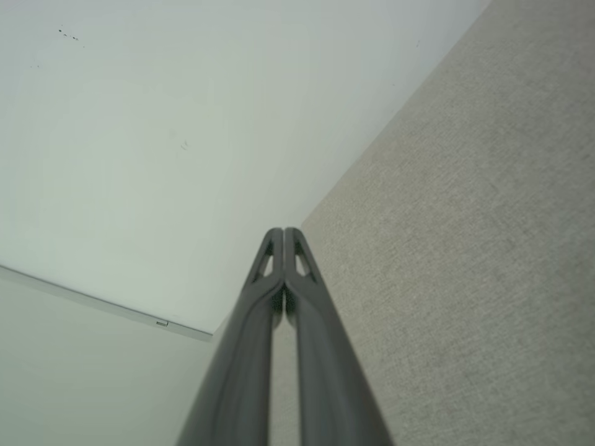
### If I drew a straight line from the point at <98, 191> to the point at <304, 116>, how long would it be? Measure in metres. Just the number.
0.415

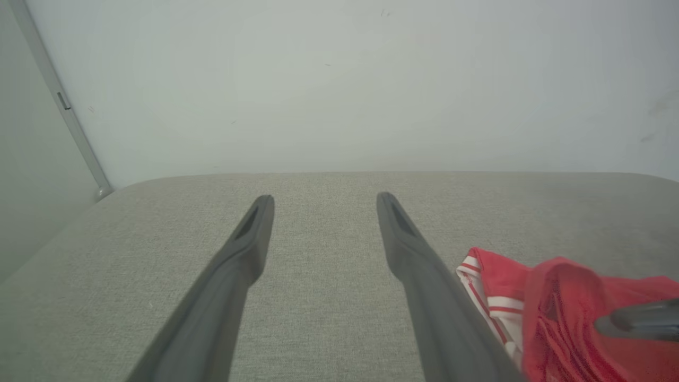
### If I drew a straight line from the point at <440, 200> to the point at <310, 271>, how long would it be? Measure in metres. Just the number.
0.218

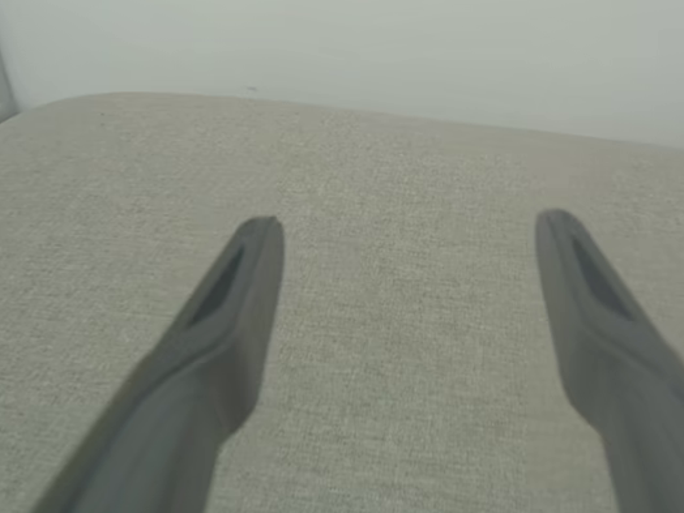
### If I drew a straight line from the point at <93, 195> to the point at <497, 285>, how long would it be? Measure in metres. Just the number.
0.230

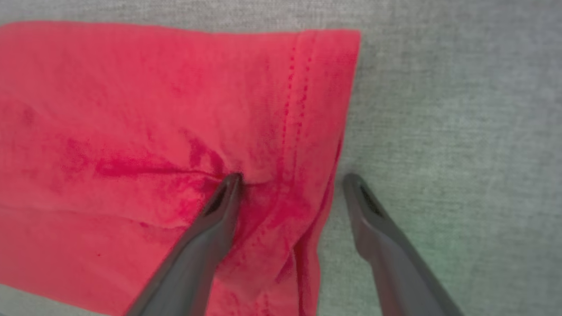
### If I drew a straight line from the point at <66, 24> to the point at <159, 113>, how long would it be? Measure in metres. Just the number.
0.057

